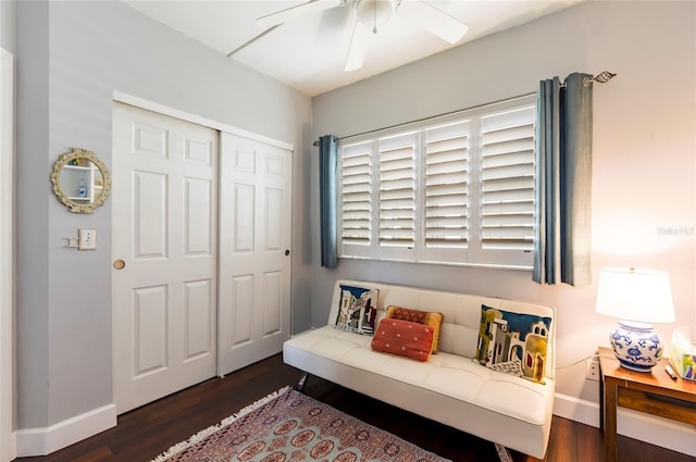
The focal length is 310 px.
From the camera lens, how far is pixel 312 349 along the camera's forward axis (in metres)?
2.22

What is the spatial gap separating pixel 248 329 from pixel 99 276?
1.28 m

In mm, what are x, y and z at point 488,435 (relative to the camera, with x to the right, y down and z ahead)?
(692, 1005, 1530)

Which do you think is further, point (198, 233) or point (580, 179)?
point (198, 233)

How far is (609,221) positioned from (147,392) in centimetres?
326

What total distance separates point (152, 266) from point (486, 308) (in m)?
2.33

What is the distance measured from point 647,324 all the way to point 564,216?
733 millimetres

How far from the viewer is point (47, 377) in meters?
1.72

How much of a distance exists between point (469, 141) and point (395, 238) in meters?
0.99

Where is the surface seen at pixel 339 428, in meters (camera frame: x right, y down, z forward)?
(-0.05, 1.23, 1.93)

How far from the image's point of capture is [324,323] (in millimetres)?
3340

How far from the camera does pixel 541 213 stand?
1.97 m

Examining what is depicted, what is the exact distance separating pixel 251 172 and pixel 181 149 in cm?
62

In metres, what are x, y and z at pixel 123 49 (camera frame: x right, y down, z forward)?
(-1.46, -1.18, 2.02)

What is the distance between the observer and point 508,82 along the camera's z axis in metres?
2.23

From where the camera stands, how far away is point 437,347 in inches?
86.4

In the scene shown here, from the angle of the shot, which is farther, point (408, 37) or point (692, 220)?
point (408, 37)

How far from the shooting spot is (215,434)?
73.7 inches

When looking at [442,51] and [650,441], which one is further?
[442,51]

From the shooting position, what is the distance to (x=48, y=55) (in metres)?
1.72

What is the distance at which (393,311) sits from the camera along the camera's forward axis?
239 cm
